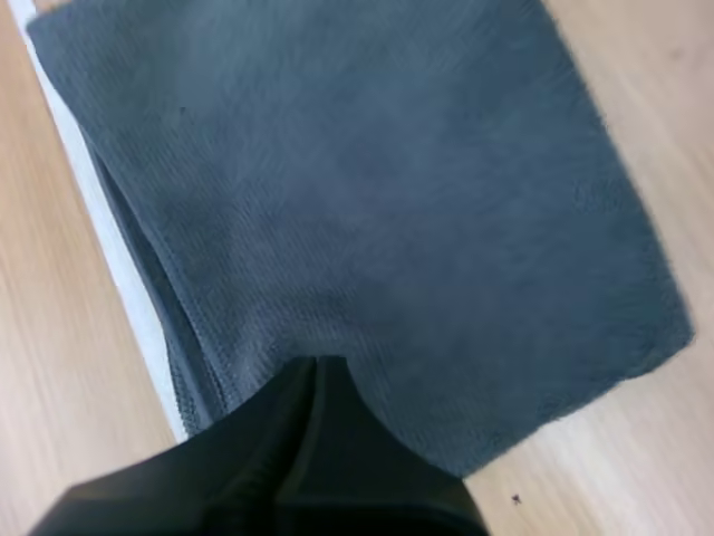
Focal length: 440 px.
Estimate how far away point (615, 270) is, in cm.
15.6
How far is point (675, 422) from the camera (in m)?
0.16
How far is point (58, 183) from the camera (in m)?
0.20
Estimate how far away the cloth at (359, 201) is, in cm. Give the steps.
True span ~ 18.2 cm
Edge pixels: (148, 286), (594, 108)
Apparent span = sqrt((594 - 148)**2 + (286 - 108)**2) = 480 px
Depth = focal length * true span / apparent span = 440 * 18.2 / 480 = 16.7 cm
